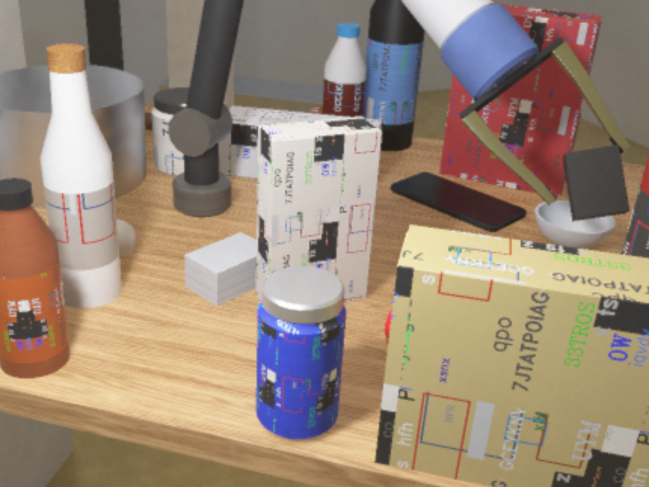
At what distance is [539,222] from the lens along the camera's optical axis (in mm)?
863

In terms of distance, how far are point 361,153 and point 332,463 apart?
0.264 metres

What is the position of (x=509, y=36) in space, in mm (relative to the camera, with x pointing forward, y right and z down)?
(738, 172, -193)

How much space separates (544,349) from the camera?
0.483 meters

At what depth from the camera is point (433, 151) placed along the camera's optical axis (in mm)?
1117

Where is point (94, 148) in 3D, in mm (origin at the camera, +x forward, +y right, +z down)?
(651, -194, -80)

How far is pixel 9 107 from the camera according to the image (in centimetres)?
98.1

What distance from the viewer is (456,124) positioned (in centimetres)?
100.5

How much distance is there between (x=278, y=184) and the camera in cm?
65.5

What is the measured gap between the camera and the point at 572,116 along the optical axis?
37.21 inches

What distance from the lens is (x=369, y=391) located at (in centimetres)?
62.5

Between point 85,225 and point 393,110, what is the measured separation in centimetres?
53.6

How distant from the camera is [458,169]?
3.376 feet

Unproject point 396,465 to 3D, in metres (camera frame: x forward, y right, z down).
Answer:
(0.549, 0.050, 0.156)

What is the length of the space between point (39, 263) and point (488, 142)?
16.97 inches
